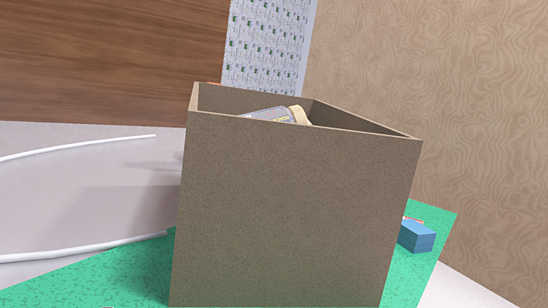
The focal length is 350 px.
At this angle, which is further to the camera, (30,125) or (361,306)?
(30,125)

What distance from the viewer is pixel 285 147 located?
0.927 feet

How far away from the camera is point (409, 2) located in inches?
34.56

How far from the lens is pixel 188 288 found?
0.981 feet

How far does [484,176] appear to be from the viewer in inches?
28.84

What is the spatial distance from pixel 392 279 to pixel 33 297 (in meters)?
0.35

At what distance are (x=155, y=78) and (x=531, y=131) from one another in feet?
2.83

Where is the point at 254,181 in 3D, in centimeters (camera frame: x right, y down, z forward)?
(-1.6, 2.2, 28.5)

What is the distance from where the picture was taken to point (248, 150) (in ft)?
0.91

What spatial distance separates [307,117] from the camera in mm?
587

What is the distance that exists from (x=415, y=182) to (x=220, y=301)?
2.245 ft

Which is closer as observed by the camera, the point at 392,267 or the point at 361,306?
the point at 361,306

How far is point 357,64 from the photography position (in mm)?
1020

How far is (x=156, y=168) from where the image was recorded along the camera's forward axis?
0.64 m

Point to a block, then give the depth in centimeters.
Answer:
[416,237], 46.7 centimeters

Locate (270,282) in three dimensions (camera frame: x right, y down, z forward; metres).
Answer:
(-0.004, 0.114, 0.314)

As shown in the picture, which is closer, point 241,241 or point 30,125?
point 241,241

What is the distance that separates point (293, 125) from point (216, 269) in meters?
0.14
